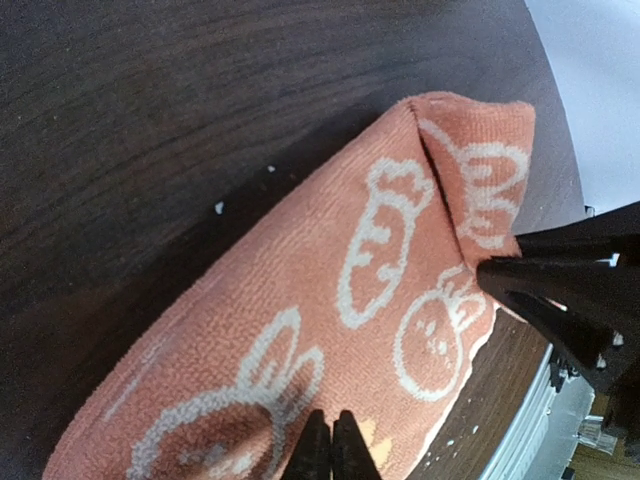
Question: What's the range from the camera to the spot at column 47, row 384?
Answer: about 6.3 cm

Question: What's the range from the camera to the spot at column 427, row 281?
Answer: about 13.1 cm

Question: What's the range from the camera to the spot at column 243, row 74?
Answer: about 9.7 cm

Question: What's the range from the camera to the spot at column 273, row 72?
Answer: about 10.3 cm

Question: What's the range from the camera to the spot at column 538, row 443?
Answer: about 30.2 cm

Question: What's the range from the camera to the spot at column 495, row 44?
Answer: about 21.4 cm

